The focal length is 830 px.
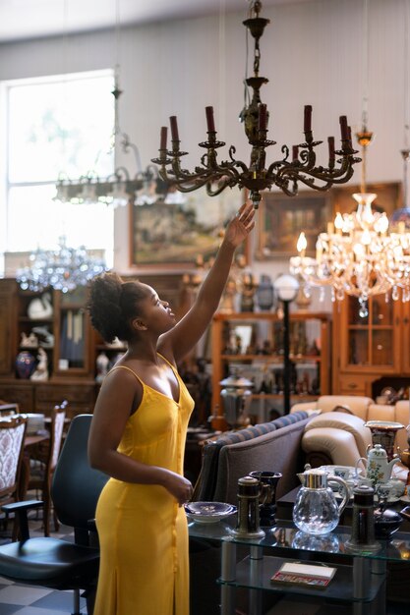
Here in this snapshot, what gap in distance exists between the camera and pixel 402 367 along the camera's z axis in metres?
8.65

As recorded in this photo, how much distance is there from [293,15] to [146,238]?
328 centimetres

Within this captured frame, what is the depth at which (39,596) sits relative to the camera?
5.05 meters

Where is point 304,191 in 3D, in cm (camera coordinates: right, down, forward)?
(116, -136, 966)

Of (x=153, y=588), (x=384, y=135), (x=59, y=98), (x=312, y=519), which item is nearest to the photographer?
(x=153, y=588)

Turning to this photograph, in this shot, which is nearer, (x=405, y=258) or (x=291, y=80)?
(x=405, y=258)

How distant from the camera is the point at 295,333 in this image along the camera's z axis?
9367 millimetres

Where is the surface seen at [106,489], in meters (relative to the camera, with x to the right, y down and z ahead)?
(-0.31, 0.57, 2.60)

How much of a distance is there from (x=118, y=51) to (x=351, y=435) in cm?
729

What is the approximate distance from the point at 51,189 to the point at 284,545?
9047 millimetres

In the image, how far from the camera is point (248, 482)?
9.72 feet

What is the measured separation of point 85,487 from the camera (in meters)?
3.94

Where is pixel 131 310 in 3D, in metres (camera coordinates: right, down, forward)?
(-0.24, 0.01, 2.68)

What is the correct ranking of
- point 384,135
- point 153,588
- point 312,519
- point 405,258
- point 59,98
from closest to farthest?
point 153,588 → point 312,519 → point 405,258 → point 384,135 → point 59,98

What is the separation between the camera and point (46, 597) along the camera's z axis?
5027 mm

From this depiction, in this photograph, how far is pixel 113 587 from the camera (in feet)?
8.38

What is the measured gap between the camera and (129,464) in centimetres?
244

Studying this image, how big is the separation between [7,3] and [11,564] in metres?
8.68

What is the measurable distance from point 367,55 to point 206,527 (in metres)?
7.91

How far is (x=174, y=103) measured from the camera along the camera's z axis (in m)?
10.7

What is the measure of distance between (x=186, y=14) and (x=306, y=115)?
24.7ft

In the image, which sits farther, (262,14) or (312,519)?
(262,14)
